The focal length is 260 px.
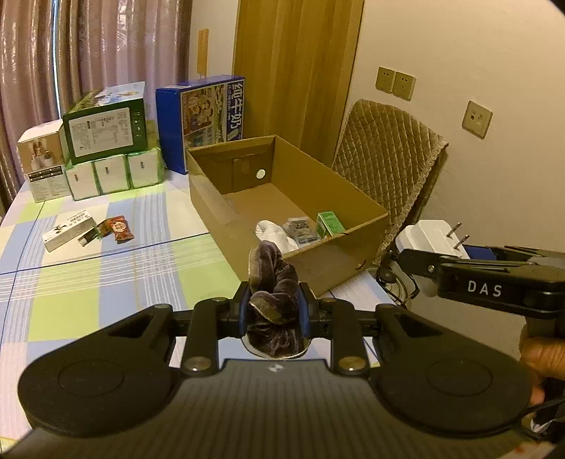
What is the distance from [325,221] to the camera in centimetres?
47.2

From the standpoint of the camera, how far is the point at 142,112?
496 mm

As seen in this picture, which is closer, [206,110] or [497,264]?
[497,264]

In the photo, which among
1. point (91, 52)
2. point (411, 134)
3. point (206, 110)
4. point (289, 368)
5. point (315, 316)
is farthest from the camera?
point (91, 52)

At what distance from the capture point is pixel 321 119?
1021 mm

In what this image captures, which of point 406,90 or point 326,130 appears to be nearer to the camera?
point 406,90

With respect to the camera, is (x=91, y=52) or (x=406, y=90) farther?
(x=91, y=52)

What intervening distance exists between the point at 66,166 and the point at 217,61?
658 millimetres

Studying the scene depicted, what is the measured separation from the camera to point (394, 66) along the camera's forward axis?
751 millimetres

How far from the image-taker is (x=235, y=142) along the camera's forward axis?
540 millimetres

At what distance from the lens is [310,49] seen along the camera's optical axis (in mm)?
795

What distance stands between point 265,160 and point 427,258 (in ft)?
1.644

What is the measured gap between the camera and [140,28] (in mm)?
1030

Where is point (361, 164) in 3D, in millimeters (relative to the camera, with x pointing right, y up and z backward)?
(322, 227, -942)

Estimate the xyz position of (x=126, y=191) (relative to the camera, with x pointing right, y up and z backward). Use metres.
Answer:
(-0.372, 0.081, -0.580)

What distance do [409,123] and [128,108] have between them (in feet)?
2.624

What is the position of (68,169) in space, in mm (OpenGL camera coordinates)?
(-491, 129, -474)

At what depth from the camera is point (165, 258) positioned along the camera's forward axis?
0.439 metres

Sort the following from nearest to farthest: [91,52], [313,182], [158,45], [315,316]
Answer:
[315,316] → [313,182] → [91,52] → [158,45]

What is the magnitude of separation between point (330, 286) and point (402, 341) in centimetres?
35.4

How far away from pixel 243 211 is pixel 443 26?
0.836 meters

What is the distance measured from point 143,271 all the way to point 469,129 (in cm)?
89.6

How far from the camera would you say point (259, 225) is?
18.47 inches
